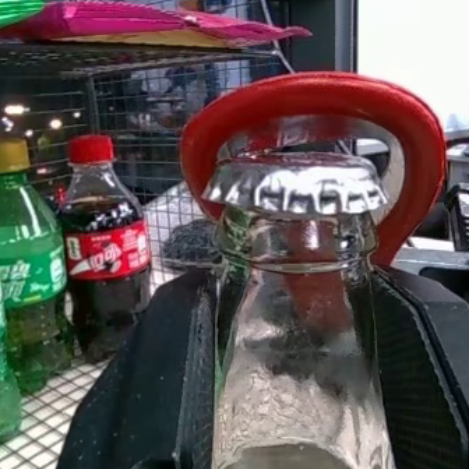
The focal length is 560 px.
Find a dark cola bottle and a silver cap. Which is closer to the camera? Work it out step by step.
Dark cola bottle: at (101, 215), depth ≈ 37.1 cm
Silver cap: at (309, 183), depth ≈ 8.2 cm
Compare the depths: 8.2 < 37.1
Answer: silver cap
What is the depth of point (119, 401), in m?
0.064
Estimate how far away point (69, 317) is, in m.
0.391
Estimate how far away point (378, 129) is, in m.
0.090
